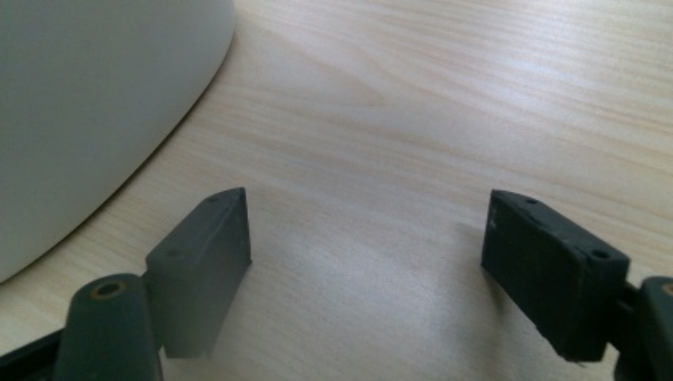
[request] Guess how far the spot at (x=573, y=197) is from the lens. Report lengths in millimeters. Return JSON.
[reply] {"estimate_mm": 119}
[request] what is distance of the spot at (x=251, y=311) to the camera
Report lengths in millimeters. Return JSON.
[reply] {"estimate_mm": 103}
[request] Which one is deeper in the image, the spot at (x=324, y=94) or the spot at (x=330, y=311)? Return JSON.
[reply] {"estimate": "spot at (x=324, y=94)"}
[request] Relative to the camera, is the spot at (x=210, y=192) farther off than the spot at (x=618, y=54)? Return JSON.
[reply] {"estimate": false}
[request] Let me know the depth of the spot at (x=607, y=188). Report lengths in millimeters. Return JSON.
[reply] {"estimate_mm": 121}
